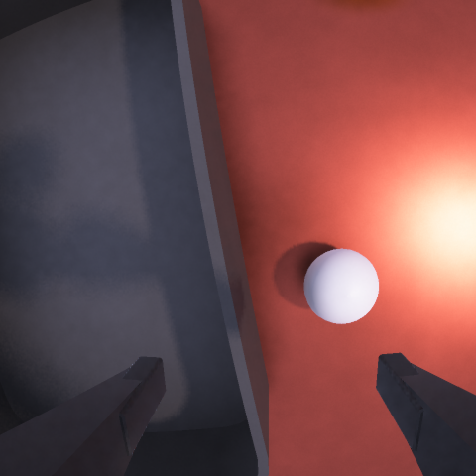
fingertips to the bin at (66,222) along approach axis: 0.111 meters
gripper lateral delta to the ball: 0.034 meters right
pixel (183,412) forward offset from fingertips along the approach axis: 0.115 meters
the bin alignment move from the gripper's centerline: 0.124 meters left and 0.040 meters up
the ball forward separation from the gripper tips along the approach axis: 0.076 meters
pixel (183,412) lateral offset from the fingertips: 0.056 meters left
